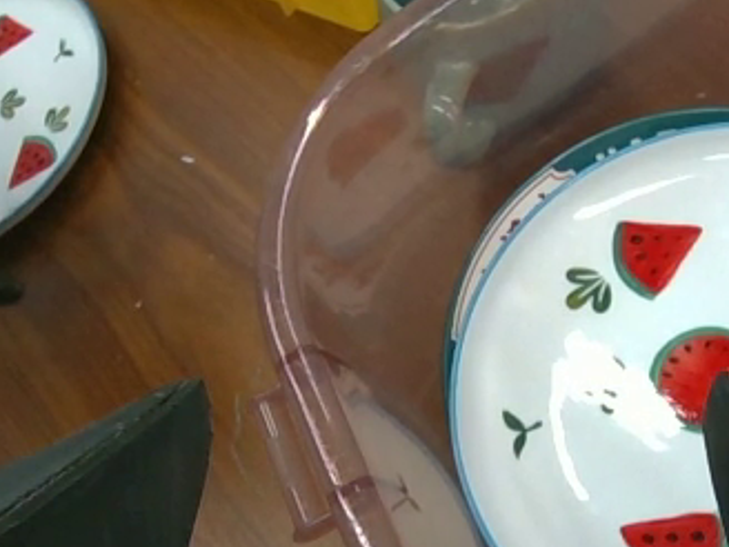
### How much distance lies between the plastic bin at <318, 410> and the spot at pixel <110, 114>, point to point? (Unit: inches)
14.1

### Quick one: the spot at pixel <238, 72> nearer the lens than the plastic bin at <318, 410>? (Y/N)
N

### farther from camera: the spot at pixel <92, 287> than the spot at pixel <623, 334>? (Y/N)
Y

### Measure the spot at pixel <365, 123> to the spot at pixel <623, 334>, straight line. (Unit: inches)
4.9

### Quick one: depth of the spot at pixel <110, 114>? (Unit: inches)
21.5

### Identify the one closer to the camera: the spot at pixel <36, 105> or the spot at pixel <476, 83>.
spot at pixel <476, 83>

